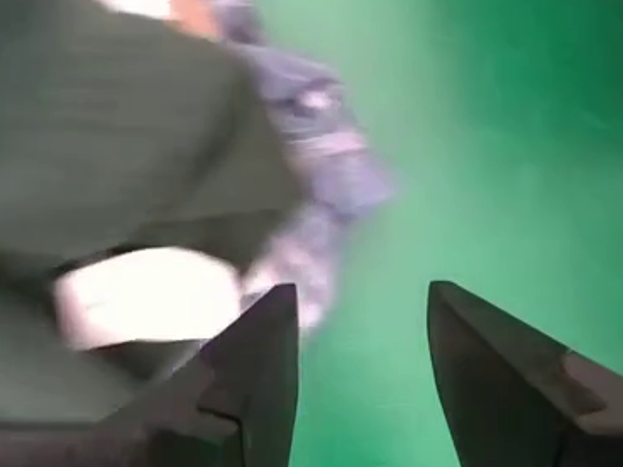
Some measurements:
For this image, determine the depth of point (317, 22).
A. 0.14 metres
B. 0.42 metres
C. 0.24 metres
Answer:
C. 0.24 metres
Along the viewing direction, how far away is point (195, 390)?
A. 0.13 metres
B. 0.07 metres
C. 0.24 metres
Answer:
B. 0.07 metres
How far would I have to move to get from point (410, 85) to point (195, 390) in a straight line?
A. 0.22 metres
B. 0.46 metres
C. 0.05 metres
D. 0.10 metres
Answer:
A. 0.22 metres
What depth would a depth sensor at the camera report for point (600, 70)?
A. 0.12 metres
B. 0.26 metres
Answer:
B. 0.26 metres
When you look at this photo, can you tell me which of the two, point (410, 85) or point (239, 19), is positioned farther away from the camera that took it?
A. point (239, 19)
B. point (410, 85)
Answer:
B. point (410, 85)
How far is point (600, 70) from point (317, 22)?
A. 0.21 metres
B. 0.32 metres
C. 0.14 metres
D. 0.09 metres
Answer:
C. 0.14 metres
